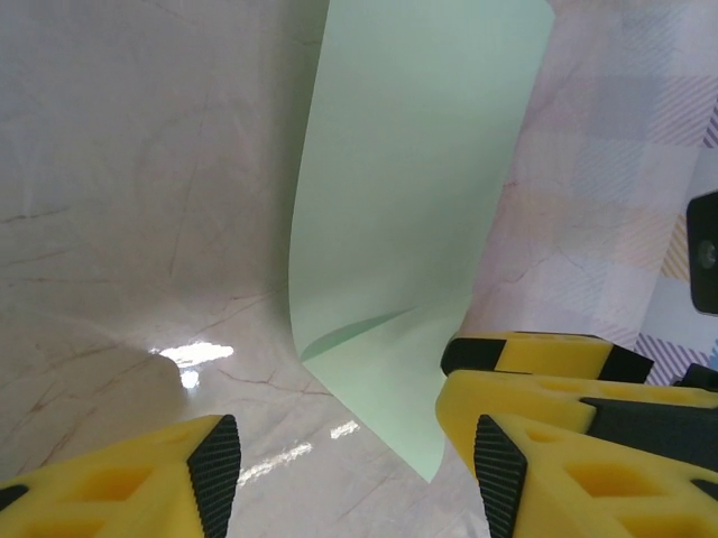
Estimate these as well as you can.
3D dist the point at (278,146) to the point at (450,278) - 3.7 in
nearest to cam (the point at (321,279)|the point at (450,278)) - the point at (321,279)
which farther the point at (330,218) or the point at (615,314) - the point at (615,314)
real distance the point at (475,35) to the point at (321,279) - 3.5 in
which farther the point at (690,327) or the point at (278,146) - the point at (690,327)
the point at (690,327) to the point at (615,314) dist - 10.2 in
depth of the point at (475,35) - 5.2 in
